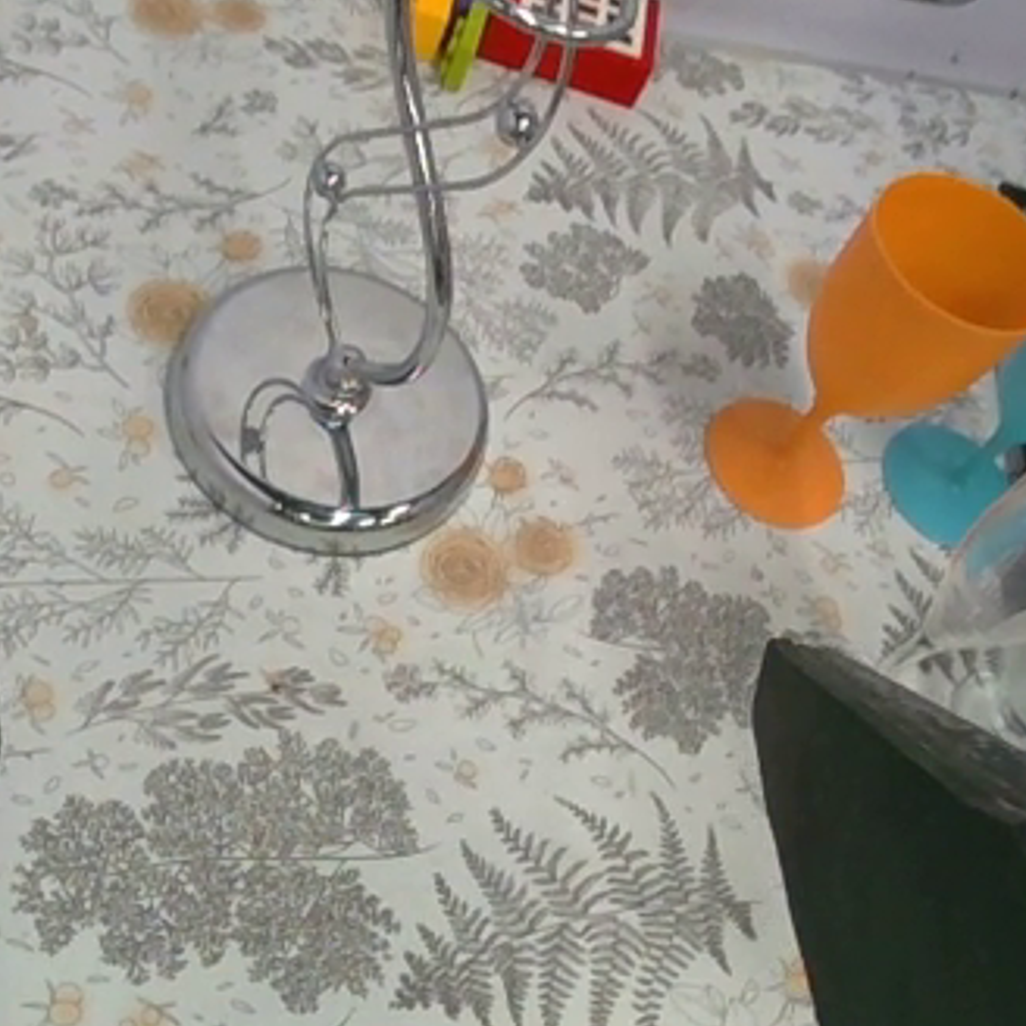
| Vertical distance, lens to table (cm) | 51.4 |
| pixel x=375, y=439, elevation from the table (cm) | 1.9 |
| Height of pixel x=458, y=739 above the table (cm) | 0.0 |
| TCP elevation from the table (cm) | 37.9 |
